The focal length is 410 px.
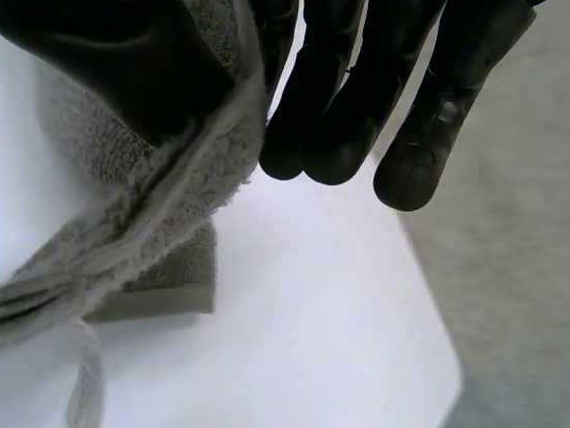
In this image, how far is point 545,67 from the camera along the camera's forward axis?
548 millimetres

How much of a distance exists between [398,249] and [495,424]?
0.338m

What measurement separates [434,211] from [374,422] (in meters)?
0.342

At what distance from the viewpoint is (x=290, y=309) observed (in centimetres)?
49.5

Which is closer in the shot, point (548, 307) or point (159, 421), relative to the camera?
point (159, 421)

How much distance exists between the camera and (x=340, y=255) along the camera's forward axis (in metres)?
0.583

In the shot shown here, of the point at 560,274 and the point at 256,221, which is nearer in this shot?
the point at 256,221

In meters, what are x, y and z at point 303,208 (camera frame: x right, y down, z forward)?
(0.026, -0.007, 0.559)

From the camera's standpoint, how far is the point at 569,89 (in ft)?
1.762

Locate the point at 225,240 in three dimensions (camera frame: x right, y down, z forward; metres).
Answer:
(-0.068, 0.030, 0.462)

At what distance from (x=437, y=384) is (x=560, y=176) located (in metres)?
0.360

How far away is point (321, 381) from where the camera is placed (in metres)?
0.495

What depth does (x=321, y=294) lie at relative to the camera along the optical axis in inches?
21.05

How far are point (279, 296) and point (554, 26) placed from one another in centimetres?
50.4

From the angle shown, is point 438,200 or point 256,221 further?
point 438,200

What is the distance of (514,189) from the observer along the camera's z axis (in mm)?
600

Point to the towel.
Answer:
(169, 206)

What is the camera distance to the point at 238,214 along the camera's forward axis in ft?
1.583
